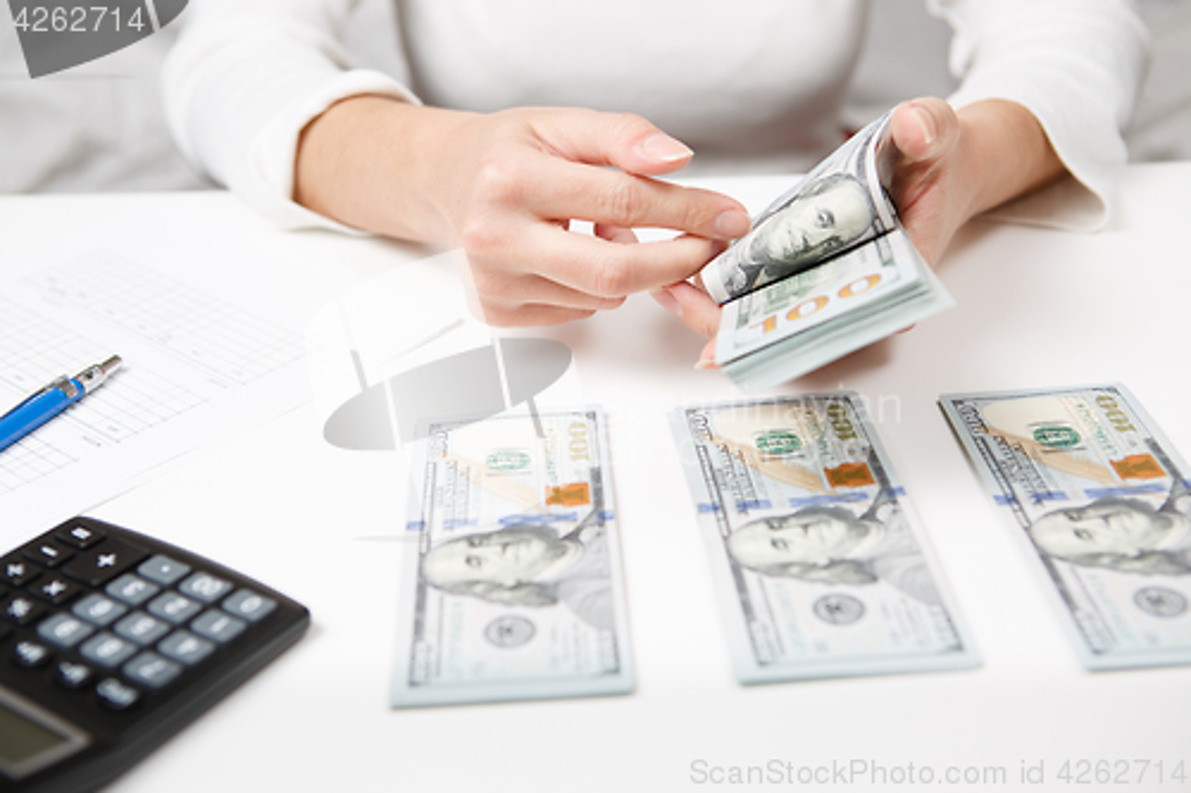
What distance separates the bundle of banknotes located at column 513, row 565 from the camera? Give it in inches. 14.6 inches
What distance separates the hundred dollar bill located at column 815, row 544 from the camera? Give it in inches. 14.7 inches
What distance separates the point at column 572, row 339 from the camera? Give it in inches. 19.2 inches
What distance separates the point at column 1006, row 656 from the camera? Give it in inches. 13.5 inches
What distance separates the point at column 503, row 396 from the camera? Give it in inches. 17.6 inches
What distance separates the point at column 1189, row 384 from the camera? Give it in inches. 17.3 inches
